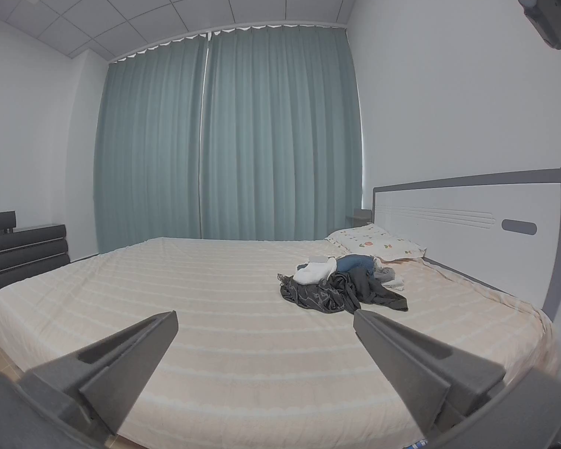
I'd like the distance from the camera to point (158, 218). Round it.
195 centimeters.
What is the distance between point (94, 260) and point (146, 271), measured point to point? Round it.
42 centimeters.
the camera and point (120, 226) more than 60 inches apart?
Yep.
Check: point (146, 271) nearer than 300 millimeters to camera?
Nope.
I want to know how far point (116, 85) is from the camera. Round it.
170 centimeters.
